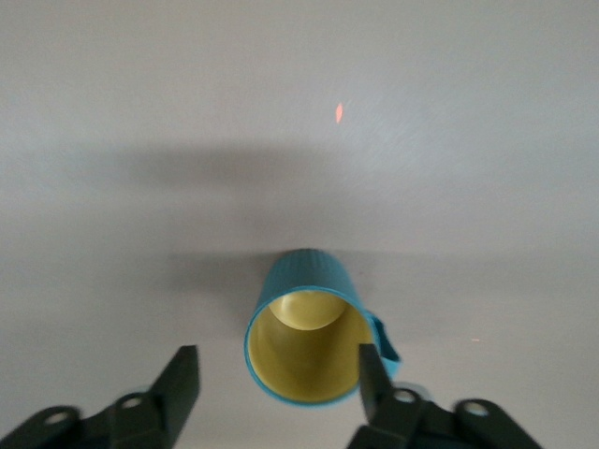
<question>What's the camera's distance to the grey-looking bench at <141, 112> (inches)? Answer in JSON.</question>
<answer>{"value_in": 10.9}</answer>
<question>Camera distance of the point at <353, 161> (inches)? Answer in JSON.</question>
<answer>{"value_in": 11.1}</answer>
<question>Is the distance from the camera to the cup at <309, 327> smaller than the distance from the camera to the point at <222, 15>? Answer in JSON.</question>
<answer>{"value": false}</answer>
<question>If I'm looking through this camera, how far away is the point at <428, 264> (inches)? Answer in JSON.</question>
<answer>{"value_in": 11.8}</answer>
